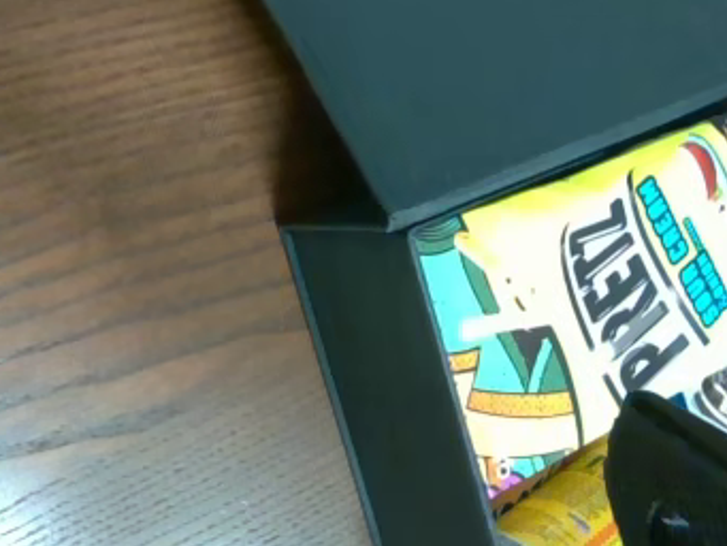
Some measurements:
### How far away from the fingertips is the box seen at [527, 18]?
Around 6.9 inches.

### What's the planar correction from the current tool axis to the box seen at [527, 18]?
3.1 inches to the right / 0.8 inches up.

